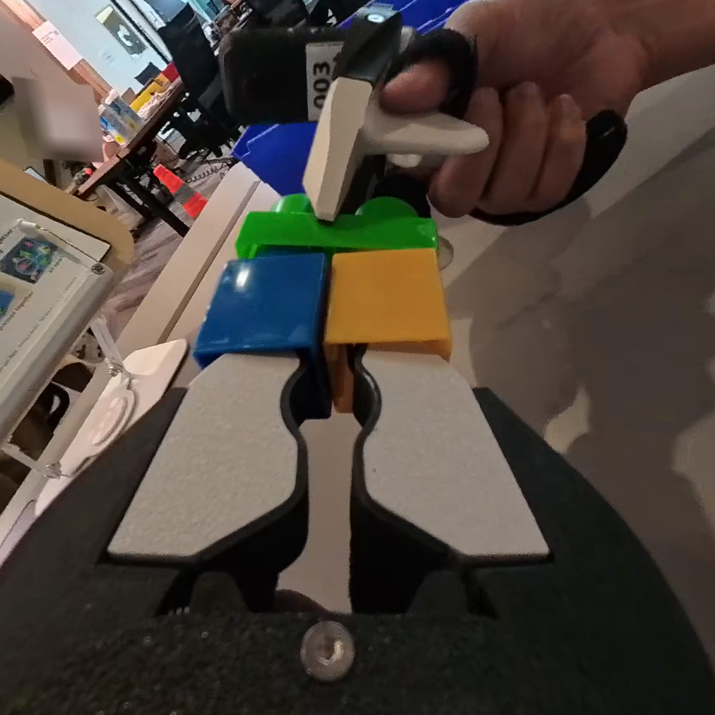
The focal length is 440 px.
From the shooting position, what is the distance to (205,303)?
21.74 inches

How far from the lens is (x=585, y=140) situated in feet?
0.630

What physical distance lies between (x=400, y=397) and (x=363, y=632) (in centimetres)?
4.8

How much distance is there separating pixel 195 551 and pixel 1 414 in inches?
14.83

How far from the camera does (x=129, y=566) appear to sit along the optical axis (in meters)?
0.061

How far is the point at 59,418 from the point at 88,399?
1.264 metres

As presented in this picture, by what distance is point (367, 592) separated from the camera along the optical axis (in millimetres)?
219

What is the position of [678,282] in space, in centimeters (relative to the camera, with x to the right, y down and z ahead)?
(15.6, -3.7, 22.1)

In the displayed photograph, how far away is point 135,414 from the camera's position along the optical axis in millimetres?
478

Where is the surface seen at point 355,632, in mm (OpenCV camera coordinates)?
(0, 32, 51)

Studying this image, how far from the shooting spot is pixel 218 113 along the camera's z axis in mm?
2790

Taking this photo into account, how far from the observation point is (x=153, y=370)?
521 mm

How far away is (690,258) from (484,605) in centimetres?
23.4

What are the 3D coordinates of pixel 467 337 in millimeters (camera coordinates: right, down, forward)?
(68, -13, 277)

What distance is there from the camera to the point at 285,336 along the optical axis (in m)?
0.106

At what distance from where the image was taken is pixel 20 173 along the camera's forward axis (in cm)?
42.4
